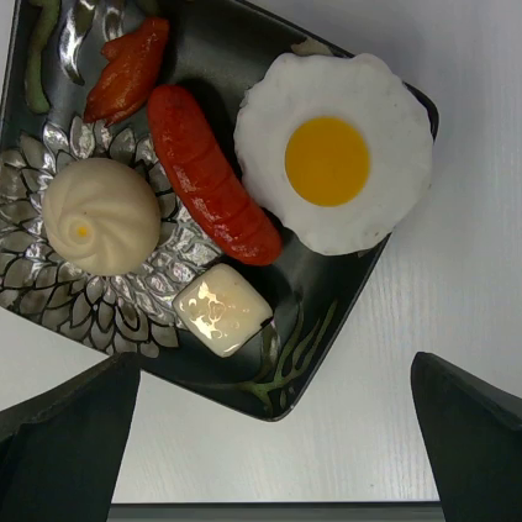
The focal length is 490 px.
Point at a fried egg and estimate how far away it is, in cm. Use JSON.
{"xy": [332, 138], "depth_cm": 20.9}
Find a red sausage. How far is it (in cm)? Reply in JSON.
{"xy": [204, 179], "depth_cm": 21.7}
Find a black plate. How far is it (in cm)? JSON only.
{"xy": [226, 42], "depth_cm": 21.0}
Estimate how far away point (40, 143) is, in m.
0.241
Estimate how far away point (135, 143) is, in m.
0.242
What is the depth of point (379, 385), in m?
0.287
